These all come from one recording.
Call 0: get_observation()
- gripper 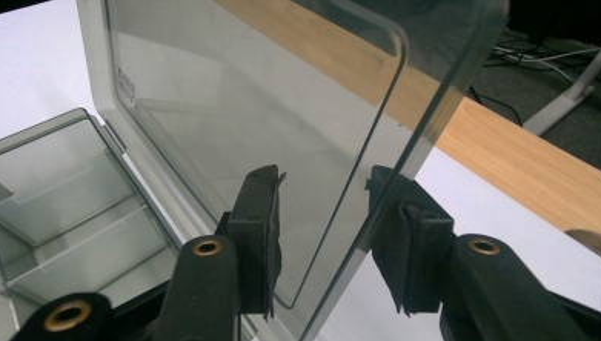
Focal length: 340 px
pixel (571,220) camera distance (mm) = 230
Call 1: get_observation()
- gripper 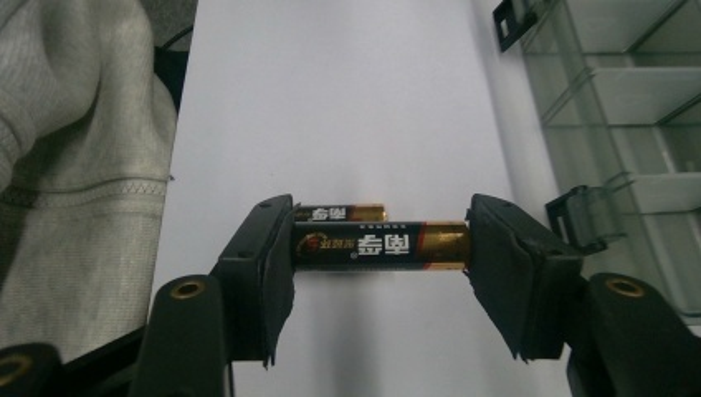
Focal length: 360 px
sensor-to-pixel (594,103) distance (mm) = 144
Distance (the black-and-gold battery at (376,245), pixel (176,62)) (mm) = 292
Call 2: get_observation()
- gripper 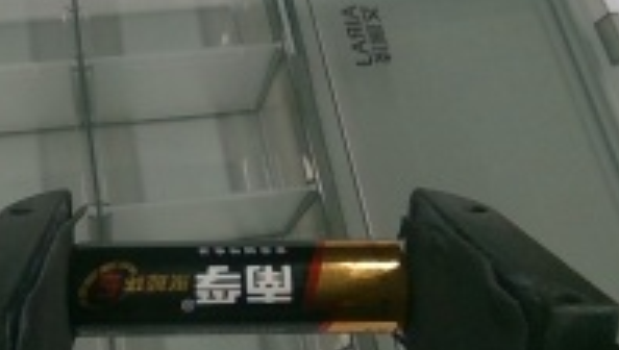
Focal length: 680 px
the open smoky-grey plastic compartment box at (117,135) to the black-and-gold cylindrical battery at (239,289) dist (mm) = 163
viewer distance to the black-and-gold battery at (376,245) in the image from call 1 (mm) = 85
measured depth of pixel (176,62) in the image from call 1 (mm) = 300
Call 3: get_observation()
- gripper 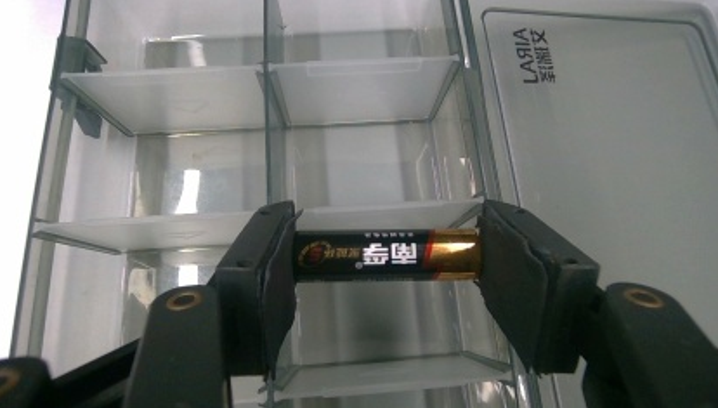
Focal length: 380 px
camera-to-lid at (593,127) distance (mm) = 165
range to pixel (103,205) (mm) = 148
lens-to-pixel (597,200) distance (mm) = 156
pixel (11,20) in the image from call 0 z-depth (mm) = 357
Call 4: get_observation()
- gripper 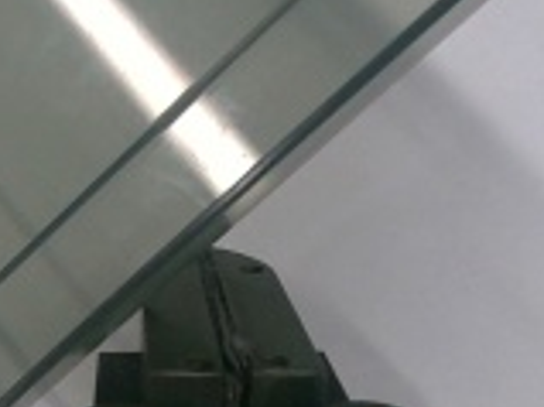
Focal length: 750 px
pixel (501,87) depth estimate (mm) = 141
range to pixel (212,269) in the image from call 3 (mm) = 142
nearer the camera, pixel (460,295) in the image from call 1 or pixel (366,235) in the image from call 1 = pixel (366,235) in the image from call 1
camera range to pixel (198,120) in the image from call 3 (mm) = 148
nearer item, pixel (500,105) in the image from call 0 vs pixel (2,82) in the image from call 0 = pixel (2,82) in the image from call 0
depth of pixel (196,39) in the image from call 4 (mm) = 126
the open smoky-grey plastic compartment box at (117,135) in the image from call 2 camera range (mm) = 234
